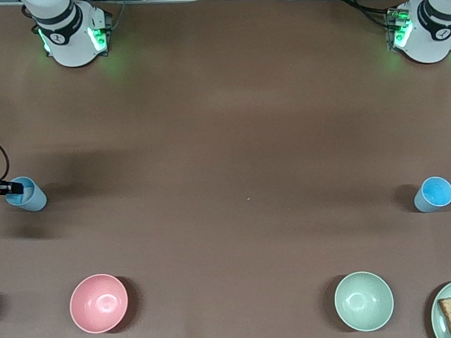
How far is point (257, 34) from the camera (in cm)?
129.2
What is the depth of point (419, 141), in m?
1.17
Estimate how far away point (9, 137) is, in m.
1.20
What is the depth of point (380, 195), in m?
1.12
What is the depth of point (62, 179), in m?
1.15
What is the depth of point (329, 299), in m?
1.02
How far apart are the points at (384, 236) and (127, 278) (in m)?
0.66
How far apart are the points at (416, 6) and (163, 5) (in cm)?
75.8
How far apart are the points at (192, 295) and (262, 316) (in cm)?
17.8
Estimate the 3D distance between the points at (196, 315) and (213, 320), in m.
0.04
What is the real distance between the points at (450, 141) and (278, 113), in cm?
48.1
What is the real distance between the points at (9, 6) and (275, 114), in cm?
93.4
